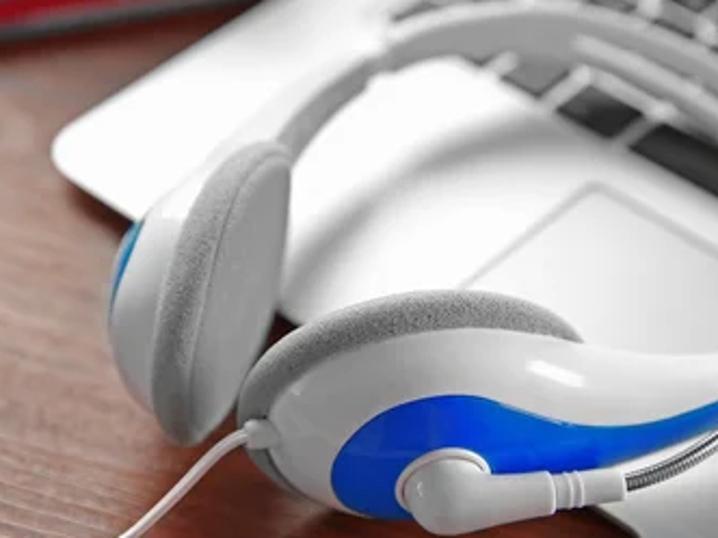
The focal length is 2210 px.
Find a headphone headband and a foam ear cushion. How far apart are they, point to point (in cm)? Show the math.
Headphone headband: at (641, 65), depth ≈ 56.4 cm
Foam ear cushion: at (381, 329), depth ≈ 44.4 cm
Difference in the image plane ≈ 9.1 cm
Depth difference = 56.4 - 44.4 = 12.0 cm
Distance = sqrt(difference in the image plane^2 + depth difference^2) = sqrt(9.1^2 + 12.0^2) = 15.1 cm
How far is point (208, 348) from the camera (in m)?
0.469
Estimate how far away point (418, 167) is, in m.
0.566
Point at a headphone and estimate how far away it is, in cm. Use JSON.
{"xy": [472, 353], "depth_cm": 44.5}
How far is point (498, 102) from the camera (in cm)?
58.8
